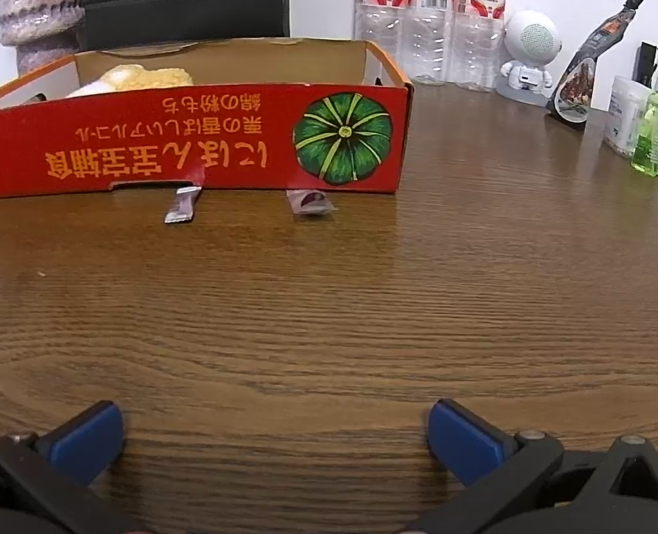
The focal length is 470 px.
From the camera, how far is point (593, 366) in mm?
187
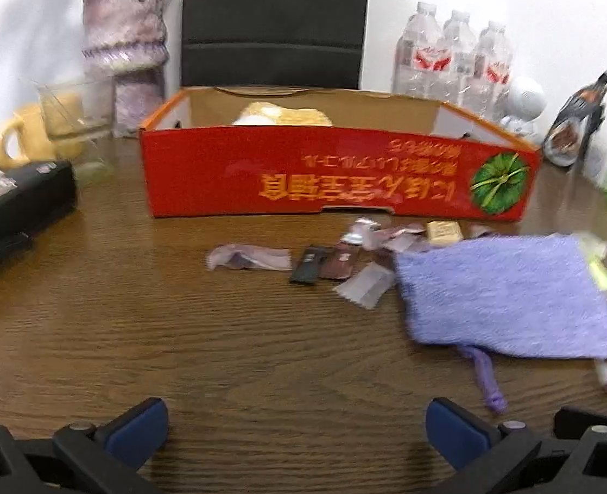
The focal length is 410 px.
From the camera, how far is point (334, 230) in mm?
297
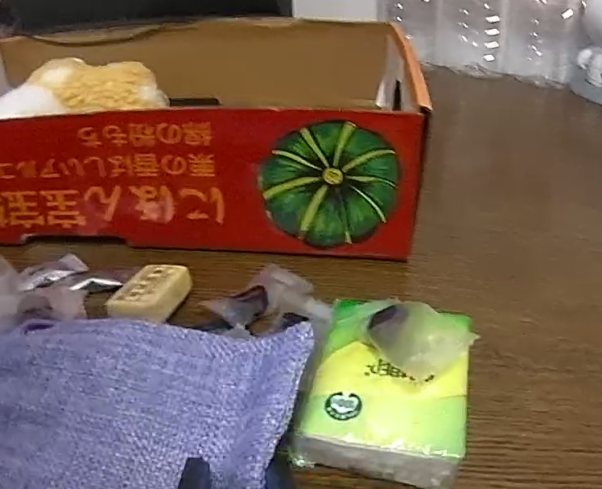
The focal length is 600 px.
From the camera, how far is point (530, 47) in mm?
579
